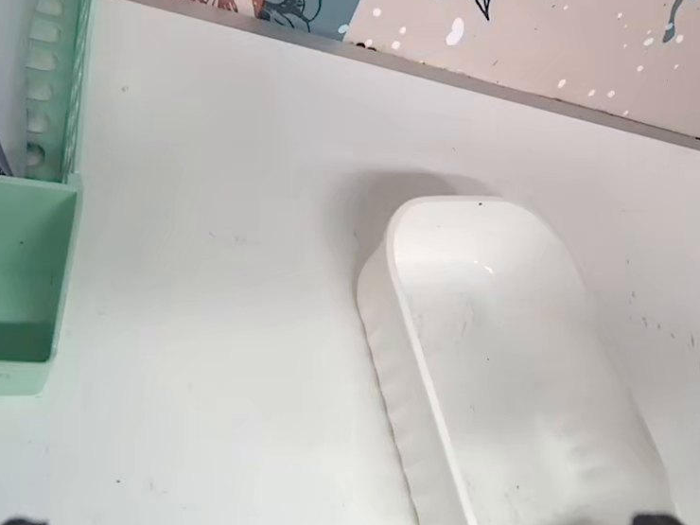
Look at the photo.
Q: Tell me the distance from the viewpoint to point (604, 295). Answer in m. Return JSON.
A: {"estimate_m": 0.588}
Q: Which would the camera see as farther away: point (685, 373) or point (237, 196)? Return JSON.
A: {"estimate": "point (685, 373)"}
Q: What depth would a depth sensor at the camera report for point (238, 127) in m? Return JSON.
A: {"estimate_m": 0.472}
Q: am i right that point (552, 404) is further from camera than point (693, 341)
Return JSON.
A: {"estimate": false}
